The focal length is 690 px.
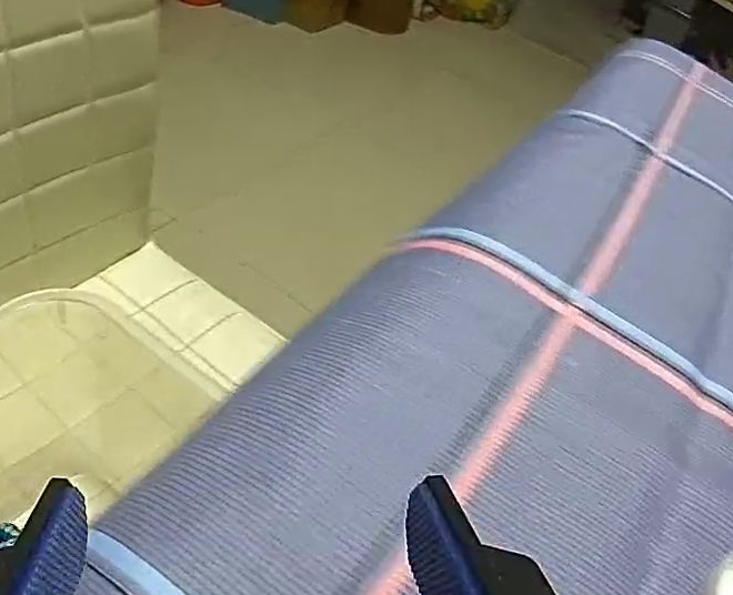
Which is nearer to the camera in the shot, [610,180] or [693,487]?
[693,487]

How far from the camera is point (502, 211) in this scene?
28.0 centimetres

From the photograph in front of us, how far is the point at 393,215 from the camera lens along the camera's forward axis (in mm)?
1546

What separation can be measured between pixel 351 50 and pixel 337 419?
2.10m

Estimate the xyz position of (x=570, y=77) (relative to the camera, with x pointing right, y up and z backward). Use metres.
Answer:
(0.780, 0.815, -2.398)

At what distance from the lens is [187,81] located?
1.78m

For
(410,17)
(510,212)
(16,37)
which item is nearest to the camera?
(510,212)

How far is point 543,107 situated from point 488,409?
2.12 meters

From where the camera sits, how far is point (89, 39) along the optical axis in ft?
1.47

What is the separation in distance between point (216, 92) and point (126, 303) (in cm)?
130.8

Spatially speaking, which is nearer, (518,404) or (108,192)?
(518,404)

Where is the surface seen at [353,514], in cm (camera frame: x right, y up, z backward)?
(-0.2, -5.5, -16.9)

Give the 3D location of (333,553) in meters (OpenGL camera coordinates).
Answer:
(-0.007, -0.062, -0.160)

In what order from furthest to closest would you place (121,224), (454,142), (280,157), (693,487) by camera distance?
1. (454,142)
2. (280,157)
3. (121,224)
4. (693,487)

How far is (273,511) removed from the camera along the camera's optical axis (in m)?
0.16

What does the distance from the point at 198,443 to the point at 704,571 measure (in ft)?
0.52

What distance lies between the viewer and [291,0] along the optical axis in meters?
2.11

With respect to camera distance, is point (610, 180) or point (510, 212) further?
point (610, 180)

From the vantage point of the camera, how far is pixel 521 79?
2.25 metres

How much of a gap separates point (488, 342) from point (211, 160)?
1.42m

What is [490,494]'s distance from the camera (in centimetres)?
18.2

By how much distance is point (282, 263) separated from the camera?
136.3cm

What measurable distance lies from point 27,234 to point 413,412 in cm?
43.7
